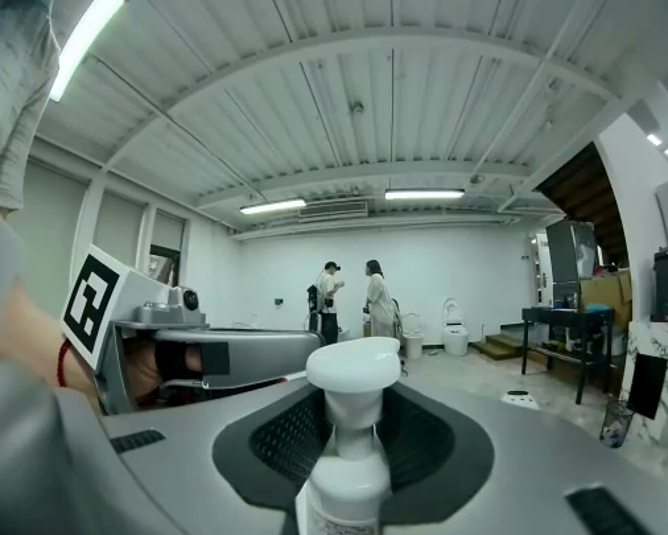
| larger camera distance point (225, 139) or point (333, 194) | point (333, 194) |
| d_depth(point (242, 292), point (388, 136)) | 2.43 m |
| distance from point (497, 165) to point (333, 194) | 2.59 m |
| point (497, 165) distance from lens | 2.06 m |
| lens-to-point (421, 168) distance | 2.32 m |
| point (438, 138) camera distance | 1.89 m |
| estimated 3D distance, point (225, 139) to point (388, 136) | 1.87 m |
